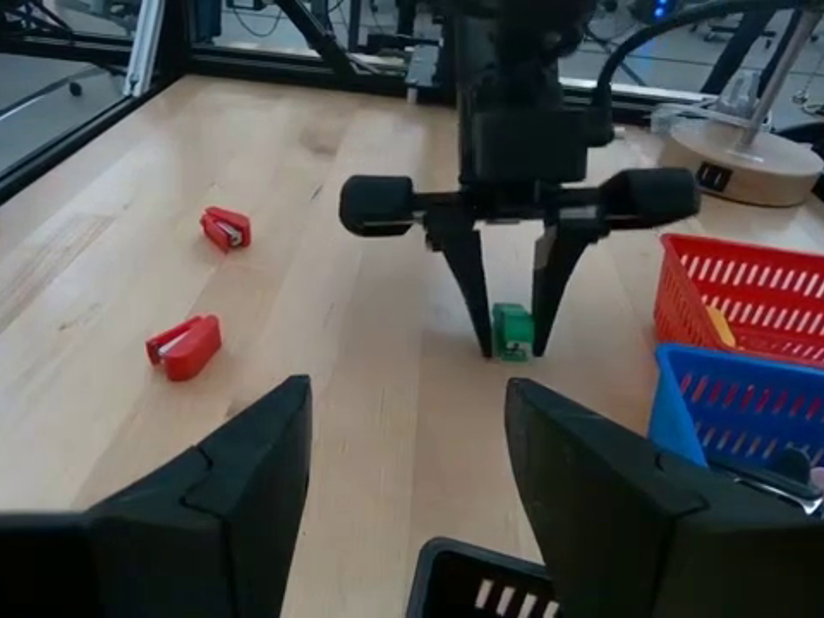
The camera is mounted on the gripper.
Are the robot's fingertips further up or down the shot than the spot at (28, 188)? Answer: Down.
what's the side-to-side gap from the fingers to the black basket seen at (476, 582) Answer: Right: 25 mm.
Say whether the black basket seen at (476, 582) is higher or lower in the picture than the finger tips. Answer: Lower.
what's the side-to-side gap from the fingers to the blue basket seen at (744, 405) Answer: Right: 169 mm.
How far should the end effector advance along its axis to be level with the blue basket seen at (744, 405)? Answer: 129 mm.
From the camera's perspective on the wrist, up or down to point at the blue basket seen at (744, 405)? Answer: Down.
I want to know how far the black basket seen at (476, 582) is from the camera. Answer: 170 mm.
